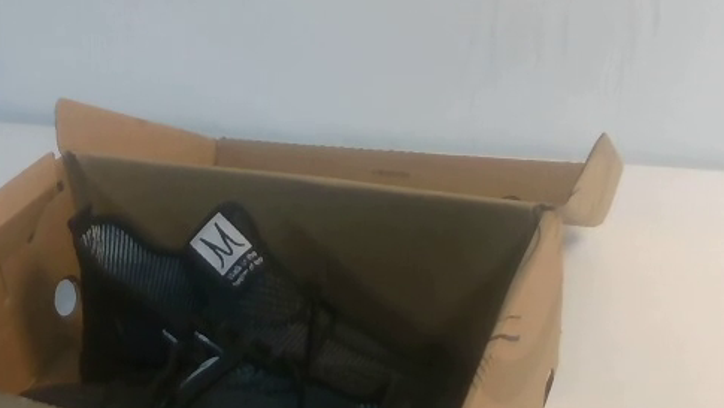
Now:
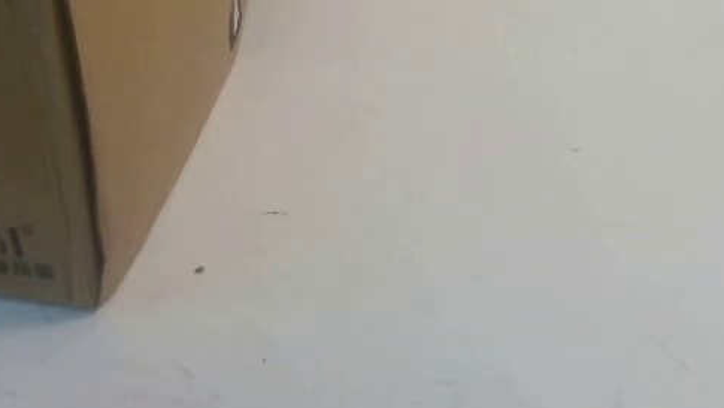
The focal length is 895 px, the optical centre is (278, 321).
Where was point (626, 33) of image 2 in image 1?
out of view
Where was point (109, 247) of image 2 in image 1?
out of view
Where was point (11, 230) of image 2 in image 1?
out of view
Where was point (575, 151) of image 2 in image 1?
out of view
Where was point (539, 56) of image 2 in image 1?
out of view
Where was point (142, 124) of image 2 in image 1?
out of view
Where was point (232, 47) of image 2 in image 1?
[546, 400]
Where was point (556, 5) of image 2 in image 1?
out of view
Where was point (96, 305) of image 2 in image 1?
out of view
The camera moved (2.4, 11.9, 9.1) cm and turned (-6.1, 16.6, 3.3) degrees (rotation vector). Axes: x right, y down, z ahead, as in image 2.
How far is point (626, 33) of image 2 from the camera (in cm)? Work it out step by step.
In image 1: out of view, so can't triangulate
Depth: about 50.5 cm
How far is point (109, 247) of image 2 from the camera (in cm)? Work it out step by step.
In image 1: out of view, so can't triangulate
Depth: about 30.6 cm
